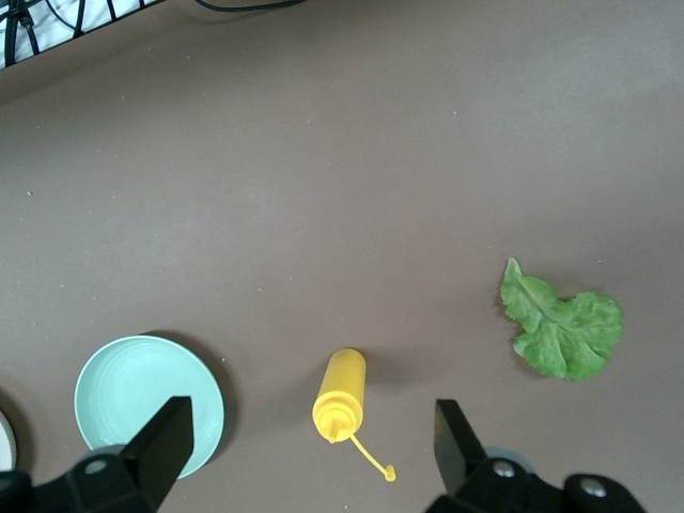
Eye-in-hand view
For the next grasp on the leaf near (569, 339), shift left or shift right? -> Right
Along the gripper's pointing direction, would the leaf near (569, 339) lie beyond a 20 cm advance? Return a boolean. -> True
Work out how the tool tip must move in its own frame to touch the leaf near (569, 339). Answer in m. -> Right by 0.281 m, down by 0.074 m, forward by 0.316 m
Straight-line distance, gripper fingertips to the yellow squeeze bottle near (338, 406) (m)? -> 0.226 m
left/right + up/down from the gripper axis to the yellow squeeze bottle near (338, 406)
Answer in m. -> Right by 0.007 m, down by 0.100 m
